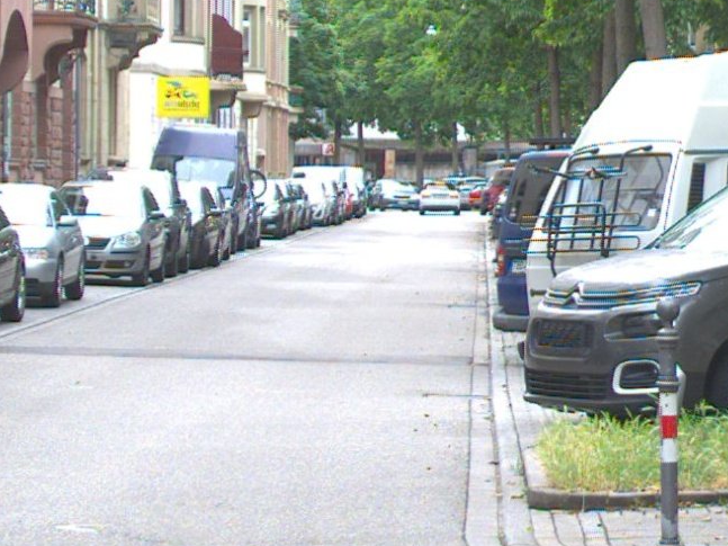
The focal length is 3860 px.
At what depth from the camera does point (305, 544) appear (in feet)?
52.4

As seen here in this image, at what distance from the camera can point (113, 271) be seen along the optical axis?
48.4 meters

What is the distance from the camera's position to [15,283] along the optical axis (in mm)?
39018

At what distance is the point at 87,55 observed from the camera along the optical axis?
73.0 m

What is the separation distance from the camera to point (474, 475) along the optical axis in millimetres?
20139

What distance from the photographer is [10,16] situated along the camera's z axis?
190ft

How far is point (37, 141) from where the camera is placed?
66.0 m
